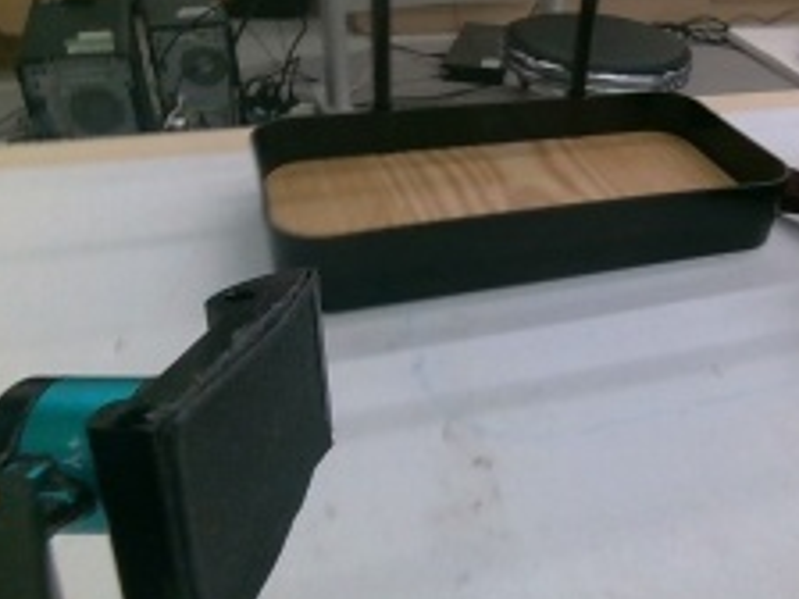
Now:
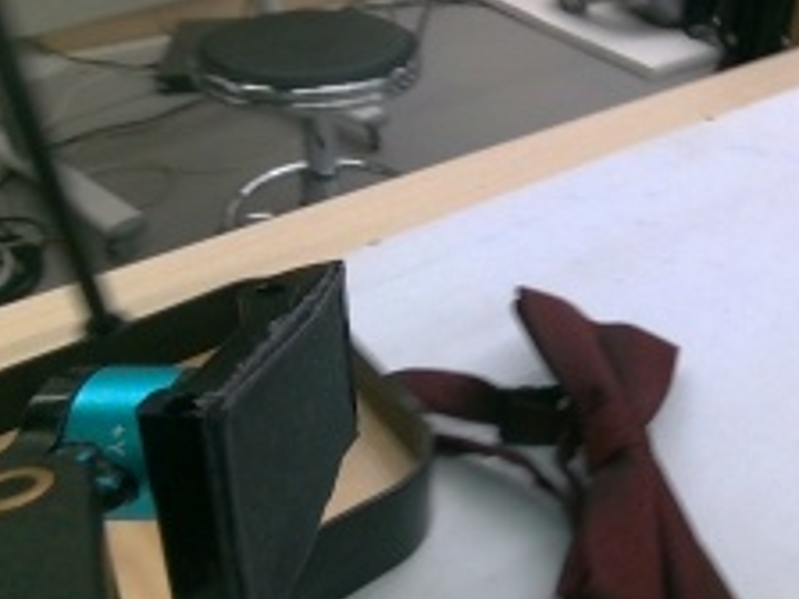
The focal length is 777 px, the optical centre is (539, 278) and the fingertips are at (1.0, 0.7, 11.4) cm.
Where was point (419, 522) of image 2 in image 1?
[759, 234]
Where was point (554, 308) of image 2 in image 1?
out of view
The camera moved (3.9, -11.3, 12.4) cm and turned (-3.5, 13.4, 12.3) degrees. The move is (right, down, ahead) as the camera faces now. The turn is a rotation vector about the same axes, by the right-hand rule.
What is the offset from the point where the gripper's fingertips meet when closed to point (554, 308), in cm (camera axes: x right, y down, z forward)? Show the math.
In image 1: out of view, so can't triangulate
Estimated depth ≈ 23.7 cm
Right of the camera = (x - centre x) · depth / focal length = (554 - 539) · 23.7 / 777 = 0.5 cm
Down from the camera = (y - centre y) · depth / focal length = (308 - 278) · 23.7 / 777 = 0.9 cm
From the fingertips = (right, down, depth) - fingertips = (0.5, 0.9, 23.7) - (1.0, 0.7, 11.4) = (-0.5, 0.2, 12.3) cm
Would the fingertips close on that exact spot? no
